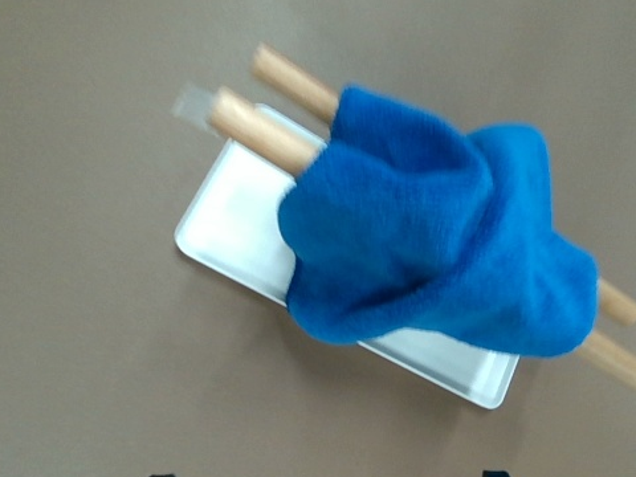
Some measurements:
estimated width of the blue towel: 123 mm
